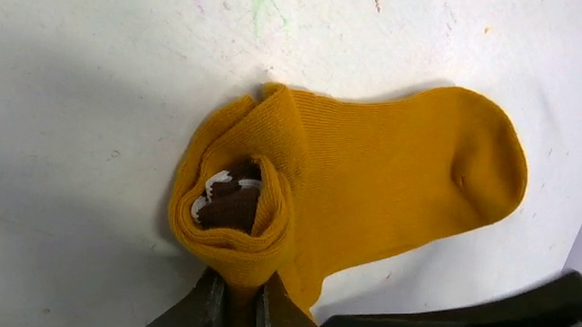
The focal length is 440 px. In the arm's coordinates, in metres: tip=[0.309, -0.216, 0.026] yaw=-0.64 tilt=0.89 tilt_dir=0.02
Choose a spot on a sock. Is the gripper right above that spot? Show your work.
Sock: pixel (366, 183)
Going straight down, the gripper lands at: (215, 255)
Error right in the image: about 0.080 m
Error up in the image: about 0.013 m
Image right, in the arm's axes = (cos(yaw), sin(yaw)) = (cos(-0.64), sin(-0.64)) = (0.802, -0.597)
Image up, in the arm's axes = (-sin(yaw), cos(yaw)) = (0.597, 0.802)
Move = error right * image right + error up * image up = 0.080 * (0.802, -0.597) + 0.013 * (0.597, 0.802) = (0.072, -0.037) m
Goal = tip + move = (0.309, -0.216) + (0.072, -0.037) = (0.381, -0.253) m
Distance to move = sqrt(0.072^2 + (-0.037)^2) = 0.081 m
Lined up (within 0.02 m)? 0.081 >= 0.02, so no
